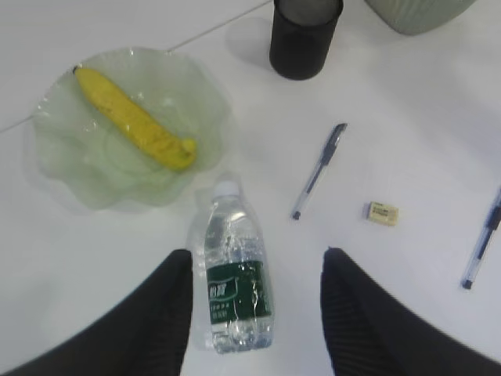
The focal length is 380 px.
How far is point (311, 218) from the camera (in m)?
0.46
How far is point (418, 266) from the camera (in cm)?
44.5
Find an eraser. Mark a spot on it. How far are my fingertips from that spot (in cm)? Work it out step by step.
Where the fingertips would meet: at (258, 276), depth ≈ 12.0 cm
Eraser: at (383, 215), depth ≈ 45.7 cm
Ahead = object depth - fingertip depth = 45.7 - 12.0 = 33.7 cm
Right of the fingertips ≈ 15.5 cm
Down from the fingertips ≈ 1.6 cm
Straight-line distance = √(ahead² + right² + down²) = √(33.7² + 15.5² + 1.6²) = 37.1 cm
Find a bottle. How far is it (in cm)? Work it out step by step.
Location: (239, 291)
Opposite edges: (228, 181), (245, 350)
Span in the image = √((245 - 228)² + (350 - 181)²) = 170 px
Physical span ≈ 17.6 cm
Depth = focal length · physical span / span in the image = 380 · 17.6 / 170 = 39.3 cm
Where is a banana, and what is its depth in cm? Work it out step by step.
Location: (173, 152)
Opposite edges: (122, 131), (139, 106)
Span in the image = √((139 - 122)² + (131 - 106)²) = 30 px
Physical span ≈ 3.7 cm
Depth = focal length · physical span / span in the image = 380 · 3.7 / 30 = 46.9 cm
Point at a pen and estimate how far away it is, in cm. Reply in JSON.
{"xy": [331, 145], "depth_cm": 49.5}
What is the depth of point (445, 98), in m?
0.54
